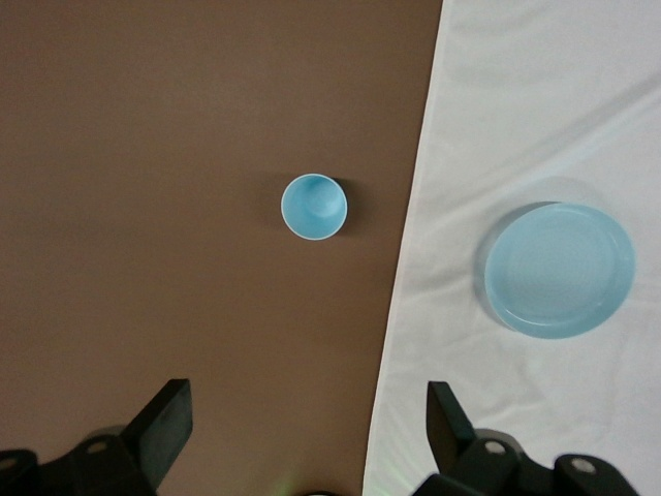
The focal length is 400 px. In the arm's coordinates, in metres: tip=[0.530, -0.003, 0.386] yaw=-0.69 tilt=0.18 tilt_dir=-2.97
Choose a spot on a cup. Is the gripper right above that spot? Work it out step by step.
Cup: pixel (315, 207)
Going straight down, the gripper lands at: (359, 235)
Error right in the image ~ -0.057 m
Error up in the image ~ 0.040 m
Image right, in the arm's axes = (cos(yaw), sin(yaw)) = (cos(-0.69), sin(-0.69)) = (0.771, -0.637)
Image up, in the arm's axes = (-sin(yaw), cos(yaw)) = (0.637, 0.771)
Move = error right * image right + error up * image up = -0.057 * (0.771, -0.637) + 0.040 * (0.637, 0.771) = (-0.018, 0.067) m
Goal = tip + move = (0.530, -0.003) + (-0.018, 0.067) = (0.512, 0.064) m
Distance to move = sqrt((-0.018)**2 + 0.067**2) = 0.069 m
Lined up (within 0.02 m)? 0.069 >= 0.02, so no
